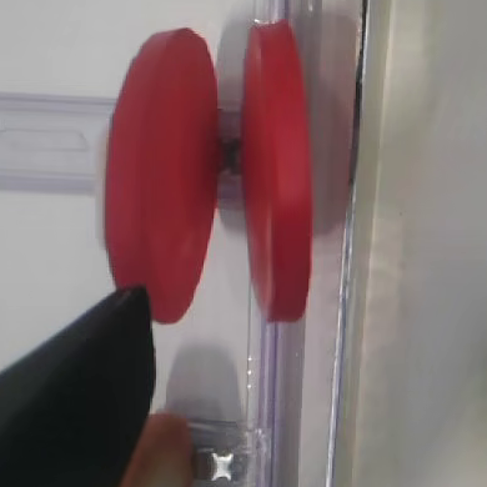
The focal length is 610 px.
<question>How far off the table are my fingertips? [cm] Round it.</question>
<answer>Roughly 10 centimetres.</answer>
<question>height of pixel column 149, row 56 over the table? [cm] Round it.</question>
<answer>Roughly 7 centimetres.</answer>
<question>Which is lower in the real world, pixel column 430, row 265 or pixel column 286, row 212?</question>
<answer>Pixel column 430, row 265.</answer>
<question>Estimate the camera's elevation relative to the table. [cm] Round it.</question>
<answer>Roughly 21 centimetres.</answer>
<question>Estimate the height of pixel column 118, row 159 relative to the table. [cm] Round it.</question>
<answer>Roughly 8 centimetres.</answer>
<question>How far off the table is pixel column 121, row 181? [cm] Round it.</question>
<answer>Roughly 8 centimetres.</answer>
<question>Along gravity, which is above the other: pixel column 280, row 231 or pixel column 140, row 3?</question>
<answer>Pixel column 280, row 231.</answer>
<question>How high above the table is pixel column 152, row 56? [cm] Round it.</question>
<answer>Roughly 7 centimetres.</answer>
